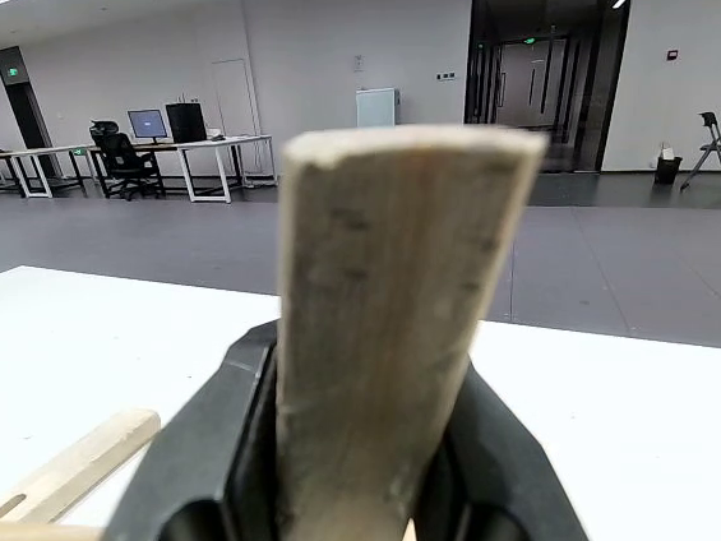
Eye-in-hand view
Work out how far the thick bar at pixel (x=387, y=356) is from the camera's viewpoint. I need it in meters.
Approximately 0.056 m.
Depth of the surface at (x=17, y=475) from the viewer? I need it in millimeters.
Approximately 255 mm.
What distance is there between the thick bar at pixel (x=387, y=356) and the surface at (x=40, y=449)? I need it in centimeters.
Approximately 35.3 cm.
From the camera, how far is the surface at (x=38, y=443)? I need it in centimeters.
Approximately 28.3 cm.
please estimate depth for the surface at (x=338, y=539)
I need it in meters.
Approximately 0.066 m.
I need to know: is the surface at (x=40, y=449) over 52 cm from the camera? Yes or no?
No.
